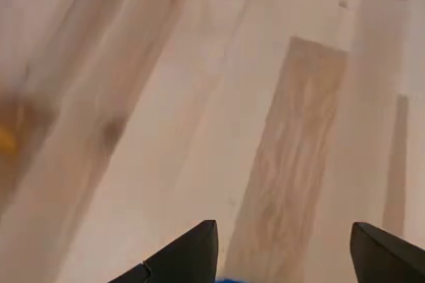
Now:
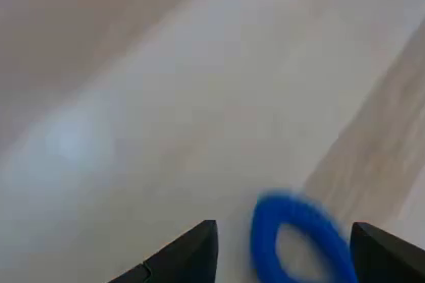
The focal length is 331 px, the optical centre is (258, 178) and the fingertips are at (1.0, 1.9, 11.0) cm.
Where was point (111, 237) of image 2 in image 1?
out of view
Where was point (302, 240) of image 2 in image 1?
out of view
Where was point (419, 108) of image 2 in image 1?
[295, 163]
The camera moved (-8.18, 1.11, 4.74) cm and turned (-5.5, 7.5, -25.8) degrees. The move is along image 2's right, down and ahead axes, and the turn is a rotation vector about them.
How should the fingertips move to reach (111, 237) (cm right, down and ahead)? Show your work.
Match in image 1: out of view, so can't triangulate
Depth ≈ 11.4 cm
Right of the camera = (x − centre x) × depth / focal length = (111 − 258) × 11.4 / 331 = -5.1 cm
Down from the camera = (y − centre y) × depth / focal length = (237 − 178) × 11.4 / 331 = 2.0 cm
From the fingertips = (right, down, depth) − fingertips = (-5.1, 2.0, 11.4) − (1.0, 1.9, 11.0) = (-6.1, 0.1, 0.4) cm
Between the fingers? no
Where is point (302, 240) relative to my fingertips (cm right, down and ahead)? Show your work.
Match in image 1: out of view, so can't triangulate
Depth ≈ 14.0 cm
Right of the camera = (x − centre x) × depth / focal length = (302 − 258) × 14.0 / 331 = 1.9 cm
Down from the camera = (y − centre y) × depth / focal length = (240 − 178) × 14.0 / 331 = 2.6 cm
From the fingertips = (right, down, depth) − fingertips = (1.9, 2.6, 14.0) − (1.0, 1.9, 11.0) = (0.9, 0.7, 3.0) cm
Between the fingers? no
